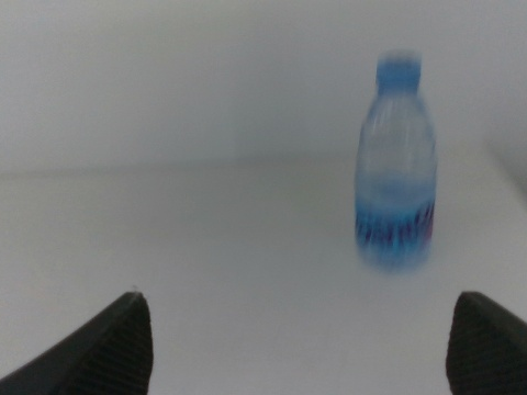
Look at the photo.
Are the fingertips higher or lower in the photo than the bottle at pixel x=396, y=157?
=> Lower.
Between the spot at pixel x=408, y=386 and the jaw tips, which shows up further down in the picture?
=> The spot at pixel x=408, y=386.
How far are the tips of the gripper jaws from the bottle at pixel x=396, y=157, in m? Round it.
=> Approx. 0.28 metres.
